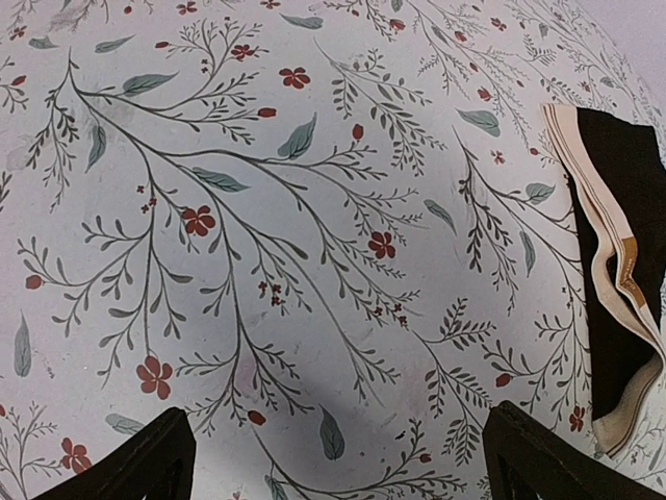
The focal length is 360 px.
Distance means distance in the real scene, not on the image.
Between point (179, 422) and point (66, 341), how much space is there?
0.088 meters

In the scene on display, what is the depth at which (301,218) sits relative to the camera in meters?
0.166

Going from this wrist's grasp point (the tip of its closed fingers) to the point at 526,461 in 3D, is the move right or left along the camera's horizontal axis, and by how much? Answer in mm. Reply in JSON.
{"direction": "right", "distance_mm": 48}

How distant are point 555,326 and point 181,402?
0.211m

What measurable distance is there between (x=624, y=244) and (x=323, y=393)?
220 mm

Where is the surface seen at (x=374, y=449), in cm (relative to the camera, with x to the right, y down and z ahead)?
(1.9, 9.6, 14.9)

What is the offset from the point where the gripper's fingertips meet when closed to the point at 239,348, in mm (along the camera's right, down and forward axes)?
(-43, -8, 53)

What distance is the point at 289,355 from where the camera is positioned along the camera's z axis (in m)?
0.151

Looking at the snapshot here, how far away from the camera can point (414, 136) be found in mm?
191

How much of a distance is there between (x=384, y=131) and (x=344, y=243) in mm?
68

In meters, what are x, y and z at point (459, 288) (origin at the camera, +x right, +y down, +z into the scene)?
(0.065, 0.021, 0.177)

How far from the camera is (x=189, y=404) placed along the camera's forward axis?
0.136m

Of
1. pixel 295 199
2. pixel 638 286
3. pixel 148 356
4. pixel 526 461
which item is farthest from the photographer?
pixel 638 286

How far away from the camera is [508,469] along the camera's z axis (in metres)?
0.079

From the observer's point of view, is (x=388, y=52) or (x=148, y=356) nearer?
(x=148, y=356)

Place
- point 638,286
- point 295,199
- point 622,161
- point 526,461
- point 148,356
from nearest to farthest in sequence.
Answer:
point 526,461
point 148,356
point 295,199
point 638,286
point 622,161

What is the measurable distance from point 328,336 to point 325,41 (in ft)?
0.562

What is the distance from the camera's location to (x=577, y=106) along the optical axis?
22.3 centimetres

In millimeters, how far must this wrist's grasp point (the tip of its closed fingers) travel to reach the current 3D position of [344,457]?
69

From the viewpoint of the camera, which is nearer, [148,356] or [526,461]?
[526,461]

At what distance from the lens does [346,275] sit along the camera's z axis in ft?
0.540

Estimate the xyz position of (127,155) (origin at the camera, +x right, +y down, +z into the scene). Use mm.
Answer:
(-103, -46, 152)

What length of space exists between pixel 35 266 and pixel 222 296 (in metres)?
0.099

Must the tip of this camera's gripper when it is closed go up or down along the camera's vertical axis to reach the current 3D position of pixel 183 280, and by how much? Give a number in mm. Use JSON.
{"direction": "up", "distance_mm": 38}

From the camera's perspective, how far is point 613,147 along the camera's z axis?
0.235 m

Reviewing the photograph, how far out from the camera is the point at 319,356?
6.05 inches
